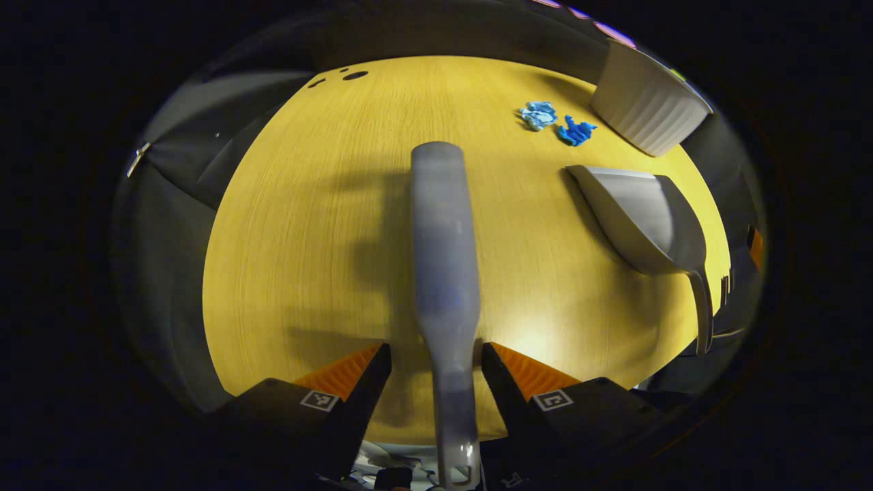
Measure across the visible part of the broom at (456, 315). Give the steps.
Physical span ≈ 3.1 cm
Endpoints: (417, 317), (479, 315)
Span in the image = √((479 - 417)² + (317 - 315)²) = 62 px
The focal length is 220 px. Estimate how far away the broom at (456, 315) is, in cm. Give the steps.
Depth = focal length · physical span / span in the image = 220 · 3.1 / 62 = 11.0 cm
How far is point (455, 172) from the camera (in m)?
0.12
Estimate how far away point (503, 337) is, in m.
0.14
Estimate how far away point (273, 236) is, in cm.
16.0
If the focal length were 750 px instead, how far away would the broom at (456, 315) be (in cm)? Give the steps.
Depth = focal length · physical span / span in the image = 750 · 3.1 / 62 = 37.5 cm
